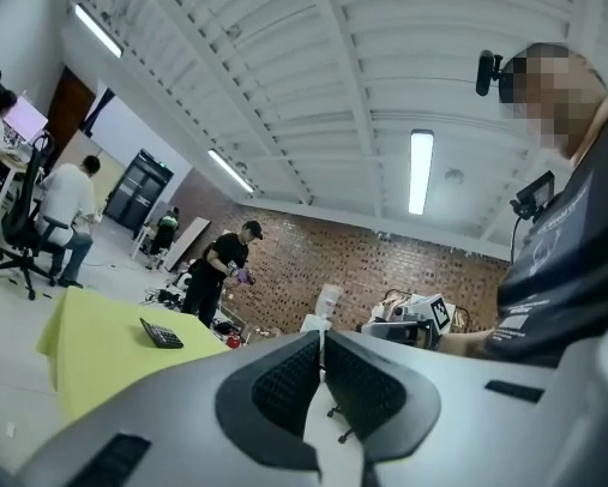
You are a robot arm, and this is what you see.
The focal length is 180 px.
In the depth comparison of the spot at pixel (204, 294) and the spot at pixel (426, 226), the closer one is the spot at pixel (204, 294).
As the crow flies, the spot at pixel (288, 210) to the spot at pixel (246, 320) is 2.3 meters.
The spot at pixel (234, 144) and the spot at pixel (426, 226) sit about 3.6 meters from each other.
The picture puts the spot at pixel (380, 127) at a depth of 1.7 meters.
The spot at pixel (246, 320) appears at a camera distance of 3.2 meters.
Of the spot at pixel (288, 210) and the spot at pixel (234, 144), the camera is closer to the spot at pixel (234, 144).
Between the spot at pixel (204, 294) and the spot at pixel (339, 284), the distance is 1.9 meters.
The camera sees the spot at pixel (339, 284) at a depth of 2.7 meters.
